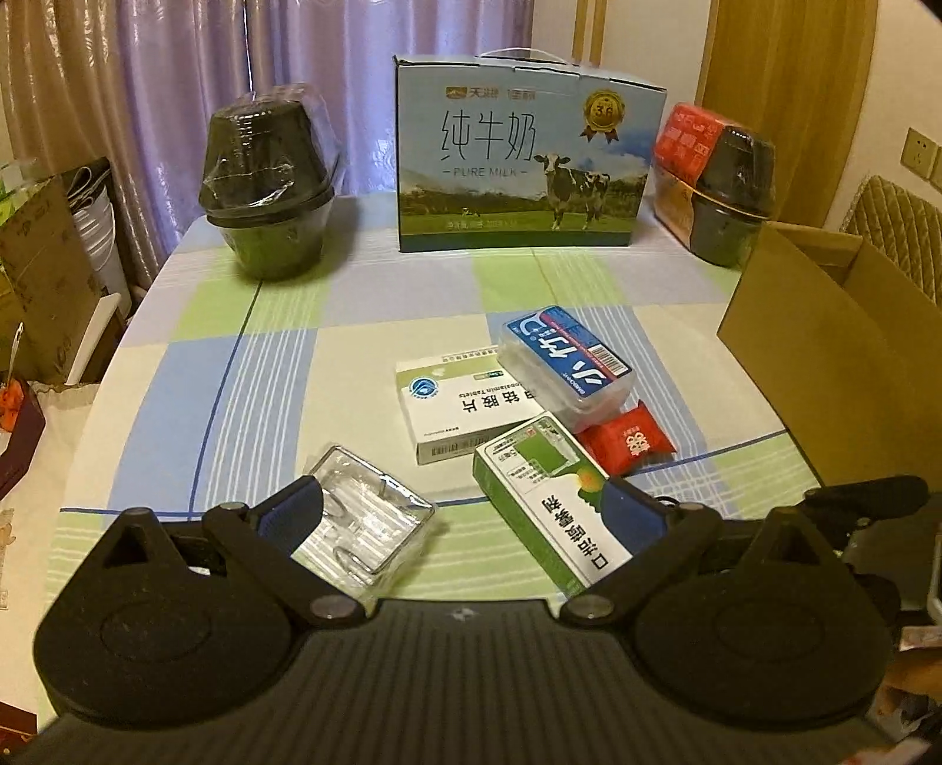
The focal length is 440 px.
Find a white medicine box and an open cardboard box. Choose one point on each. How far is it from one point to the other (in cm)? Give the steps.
White medicine box: at (464, 405), depth: about 27.9 cm
Open cardboard box: at (825, 365), depth: about 25.3 cm
Offset in the image plane: about 27.8 cm
Depth offset = 27.9 - 25.3 = 2.6 cm
Total distance = sqrt(offset in the image plane^2 + depth offset^2) = sqrt(27.8^2 + 2.6^2) = 27.9 cm
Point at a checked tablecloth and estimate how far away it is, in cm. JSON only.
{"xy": [235, 376], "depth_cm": 31.6}
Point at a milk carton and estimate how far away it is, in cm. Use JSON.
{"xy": [523, 158], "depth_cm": 39.2}
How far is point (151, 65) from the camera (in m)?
0.792
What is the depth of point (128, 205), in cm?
102.6
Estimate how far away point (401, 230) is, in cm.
43.0
